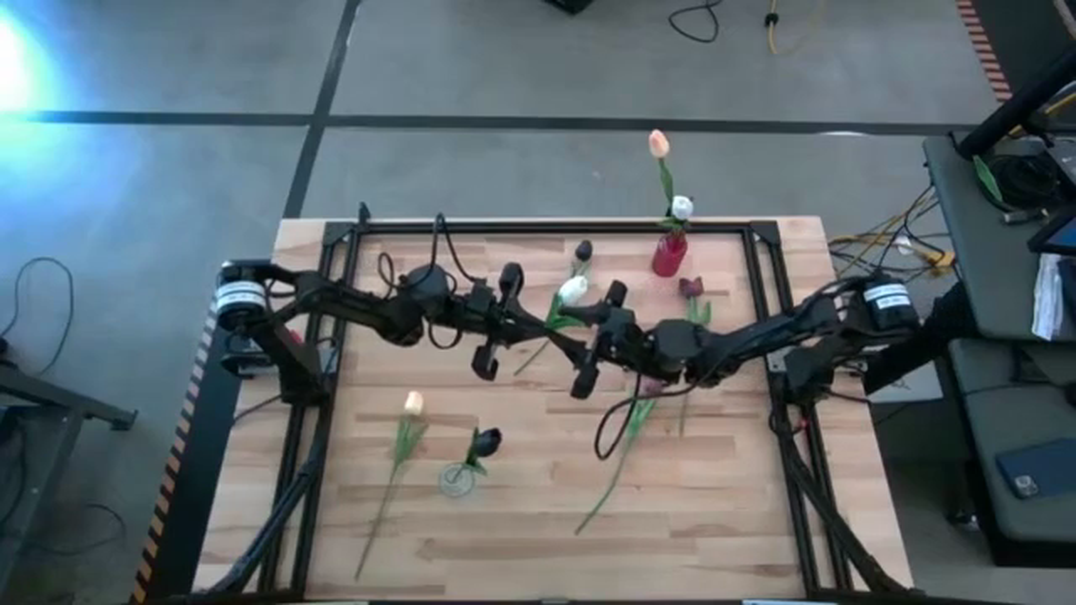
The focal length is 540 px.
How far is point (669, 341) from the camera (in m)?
0.718
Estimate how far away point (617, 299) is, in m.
0.819
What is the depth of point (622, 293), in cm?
83.0
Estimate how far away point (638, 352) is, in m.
0.786
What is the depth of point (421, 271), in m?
0.803
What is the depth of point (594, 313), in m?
0.813
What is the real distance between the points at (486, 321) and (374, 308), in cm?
17.1
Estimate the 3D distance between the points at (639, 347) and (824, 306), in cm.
24.9
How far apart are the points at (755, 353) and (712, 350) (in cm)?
6.1
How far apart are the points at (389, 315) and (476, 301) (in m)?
0.148
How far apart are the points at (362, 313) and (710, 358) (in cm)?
51.4
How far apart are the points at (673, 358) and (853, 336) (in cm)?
22.7
